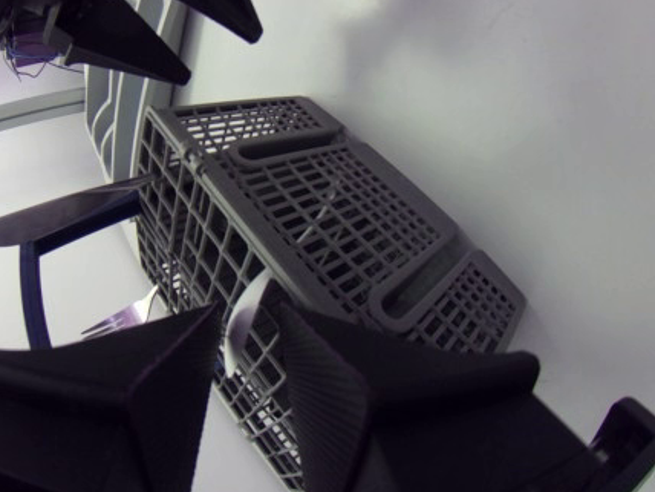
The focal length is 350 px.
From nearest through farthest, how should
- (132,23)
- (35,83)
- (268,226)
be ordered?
1. (268,226)
2. (132,23)
3. (35,83)

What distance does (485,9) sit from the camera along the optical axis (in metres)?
0.14

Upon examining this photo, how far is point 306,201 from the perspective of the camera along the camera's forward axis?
158 mm

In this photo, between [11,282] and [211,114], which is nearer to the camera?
[211,114]

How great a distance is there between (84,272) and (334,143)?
732 millimetres

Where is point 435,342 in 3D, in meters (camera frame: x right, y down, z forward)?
(0.044, 0.038, 0.130)

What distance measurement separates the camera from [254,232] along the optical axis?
127 mm

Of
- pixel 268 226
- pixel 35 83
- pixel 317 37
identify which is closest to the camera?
pixel 268 226

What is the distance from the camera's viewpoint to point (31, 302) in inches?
4.92

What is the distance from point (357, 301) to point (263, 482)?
61.3cm

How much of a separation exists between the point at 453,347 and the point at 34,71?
1.76m

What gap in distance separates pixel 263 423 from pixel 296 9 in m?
0.28

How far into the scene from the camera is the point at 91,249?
0.71m

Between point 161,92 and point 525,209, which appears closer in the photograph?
point 525,209

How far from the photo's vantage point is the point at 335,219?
6.21 inches

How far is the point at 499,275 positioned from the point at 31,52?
58.78 inches

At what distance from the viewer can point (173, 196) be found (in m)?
0.18

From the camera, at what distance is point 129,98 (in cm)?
38.6

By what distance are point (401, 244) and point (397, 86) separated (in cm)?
9.6

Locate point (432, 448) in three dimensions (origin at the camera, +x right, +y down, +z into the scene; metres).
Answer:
(0.016, 0.027, 0.040)

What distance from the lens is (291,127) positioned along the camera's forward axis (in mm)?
198

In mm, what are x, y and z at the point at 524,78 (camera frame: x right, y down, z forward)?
(104, -78, 140)
